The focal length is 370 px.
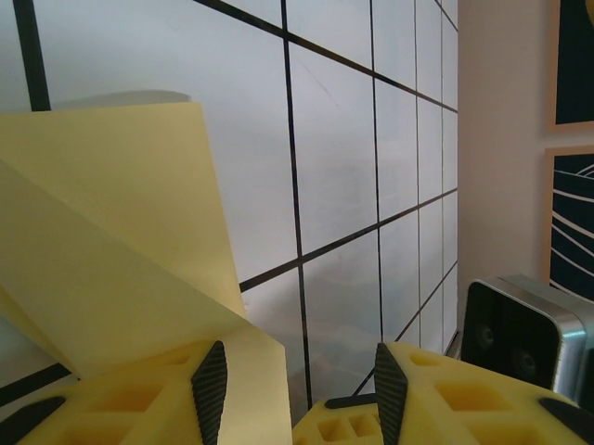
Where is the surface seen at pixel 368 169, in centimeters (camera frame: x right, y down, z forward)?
(4.7, -3.6, 23.7)

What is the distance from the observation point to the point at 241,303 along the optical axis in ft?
0.451

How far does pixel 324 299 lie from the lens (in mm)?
194

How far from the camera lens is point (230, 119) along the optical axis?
0.431 feet

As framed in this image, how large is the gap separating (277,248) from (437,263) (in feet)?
0.999

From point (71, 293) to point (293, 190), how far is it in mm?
102

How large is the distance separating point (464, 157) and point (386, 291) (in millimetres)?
351

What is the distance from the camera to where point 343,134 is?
0.678 feet

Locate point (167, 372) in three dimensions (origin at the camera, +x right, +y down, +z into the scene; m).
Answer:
(-0.026, 0.030, 0.073)

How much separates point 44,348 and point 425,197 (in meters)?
0.336

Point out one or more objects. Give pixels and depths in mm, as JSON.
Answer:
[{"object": "gridded white table", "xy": [353, 185], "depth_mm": 218}]

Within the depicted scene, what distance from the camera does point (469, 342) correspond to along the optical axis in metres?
0.145

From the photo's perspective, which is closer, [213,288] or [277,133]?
[213,288]

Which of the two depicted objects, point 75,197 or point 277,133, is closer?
point 75,197

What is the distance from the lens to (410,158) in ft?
1.028

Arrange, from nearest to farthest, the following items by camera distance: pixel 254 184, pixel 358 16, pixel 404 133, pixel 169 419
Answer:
pixel 169 419
pixel 254 184
pixel 358 16
pixel 404 133

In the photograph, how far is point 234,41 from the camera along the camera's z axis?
0.432 feet

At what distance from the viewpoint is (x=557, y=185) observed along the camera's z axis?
488 millimetres
